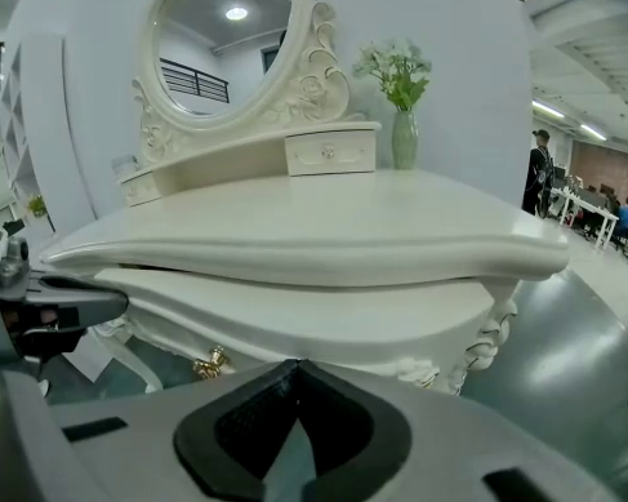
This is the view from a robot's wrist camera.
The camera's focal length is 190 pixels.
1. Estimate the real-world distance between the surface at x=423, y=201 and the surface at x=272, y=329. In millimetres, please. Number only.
166
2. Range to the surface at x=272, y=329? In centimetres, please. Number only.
10.3
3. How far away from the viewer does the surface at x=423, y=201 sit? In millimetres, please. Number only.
165
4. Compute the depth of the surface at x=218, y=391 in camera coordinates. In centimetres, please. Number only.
6.1
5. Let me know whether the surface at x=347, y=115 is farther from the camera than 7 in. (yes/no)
yes
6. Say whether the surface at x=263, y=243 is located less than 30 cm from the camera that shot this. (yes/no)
yes
